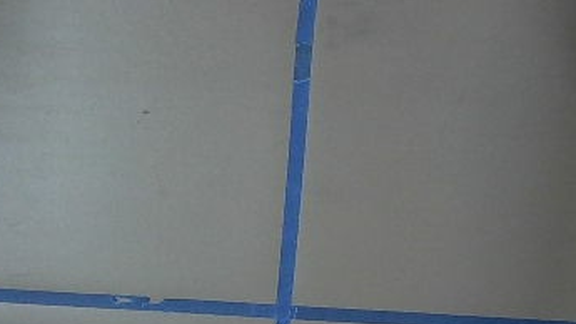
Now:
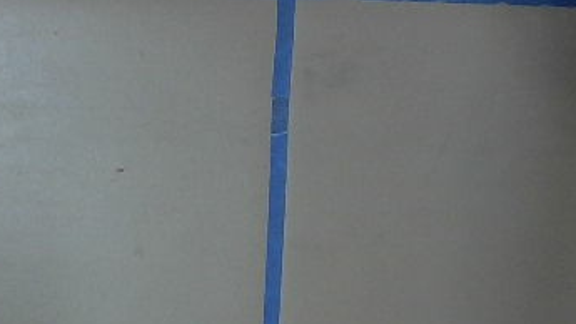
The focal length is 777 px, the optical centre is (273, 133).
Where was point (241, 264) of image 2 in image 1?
[260, 207]
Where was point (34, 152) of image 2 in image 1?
[63, 92]
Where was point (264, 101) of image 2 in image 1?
[288, 48]
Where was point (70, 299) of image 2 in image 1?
[94, 237]
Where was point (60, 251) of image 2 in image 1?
[86, 189]
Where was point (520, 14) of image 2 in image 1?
out of view
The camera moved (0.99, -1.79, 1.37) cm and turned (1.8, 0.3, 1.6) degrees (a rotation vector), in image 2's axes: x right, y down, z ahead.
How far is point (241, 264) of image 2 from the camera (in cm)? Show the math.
In image 1: (260, 207)
Lens distortion: small
Corrected for the turn = (260, 207) rotated by (-1.8, -0.3, -1.6) degrees = (258, 232)
Shift in y = 232 − 264 = -32 px
Pixels from centre = 232 − 133 = 99 px
Depth = (focal length × move down − pixels from centre × move ahead) ÷ shift = (777 × (-1.79) − 99 × 1.37) ÷ (-32) = (-1390.83 − 135.63) ÷ (-32) = -1526.46 ÷ (-32) = 47.7 cm
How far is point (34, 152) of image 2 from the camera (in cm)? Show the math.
In image 1: (63, 92)
Lens distortion: small
Corrected for the turn = (63, 92) rotated by (-1.8, -0.3, -1.6) degrees = (58, 122)
Shift in y = 122 − 152 = -30 px
Pixels from centre = 122 − 133 = -11 px
Depth = (focal length × move down − pixels from centre × move ahead) ÷ shift = (777 × (-1.79) − (-11) × 1.37) ÷ (-30) = (-1390.83 − (-15.07)) ÷ (-30) = -1375.76 ÷ (-30) = 45.9 cm
